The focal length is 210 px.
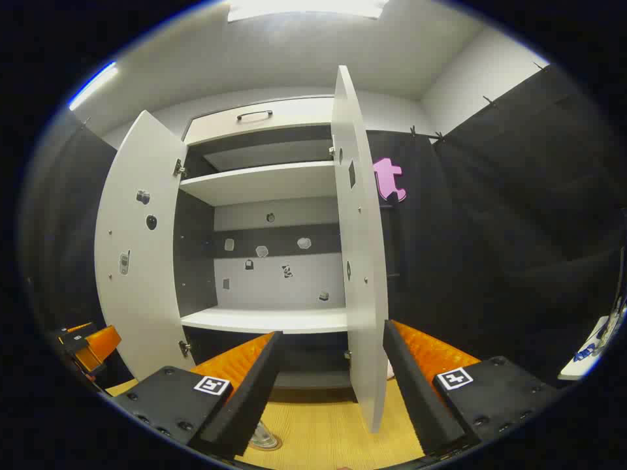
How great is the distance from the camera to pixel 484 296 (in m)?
0.718

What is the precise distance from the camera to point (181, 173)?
0.538 meters

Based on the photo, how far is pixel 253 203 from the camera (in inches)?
31.73

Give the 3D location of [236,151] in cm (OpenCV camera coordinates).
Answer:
(-27.4, -33.4, 64.8)

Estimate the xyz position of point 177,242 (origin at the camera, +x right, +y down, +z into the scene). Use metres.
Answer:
(-0.413, 0.022, 0.536)

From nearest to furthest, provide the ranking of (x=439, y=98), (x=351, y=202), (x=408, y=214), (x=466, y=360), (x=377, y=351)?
(x=466, y=360), (x=377, y=351), (x=351, y=202), (x=408, y=214), (x=439, y=98)

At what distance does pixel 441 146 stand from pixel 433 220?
0.575m

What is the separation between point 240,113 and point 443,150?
3.657 feet

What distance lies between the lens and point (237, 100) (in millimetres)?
1536

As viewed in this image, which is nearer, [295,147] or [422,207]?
[295,147]

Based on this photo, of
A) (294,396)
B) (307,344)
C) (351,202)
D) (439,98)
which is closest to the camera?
(351,202)

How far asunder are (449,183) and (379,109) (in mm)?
1194

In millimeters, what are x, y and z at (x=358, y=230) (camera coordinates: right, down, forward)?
(65, -8, 300)

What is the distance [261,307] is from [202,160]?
2.177 feet

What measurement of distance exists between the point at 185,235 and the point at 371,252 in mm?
594

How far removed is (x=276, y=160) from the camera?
2.517 feet

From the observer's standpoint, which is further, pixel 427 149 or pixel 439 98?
pixel 439 98

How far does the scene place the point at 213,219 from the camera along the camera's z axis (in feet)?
2.557

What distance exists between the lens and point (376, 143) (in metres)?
1.000

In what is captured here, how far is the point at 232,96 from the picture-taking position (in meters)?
1.547

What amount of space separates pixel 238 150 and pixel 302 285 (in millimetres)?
605

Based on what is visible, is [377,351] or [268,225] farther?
[268,225]

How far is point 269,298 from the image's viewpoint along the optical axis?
29.71 inches
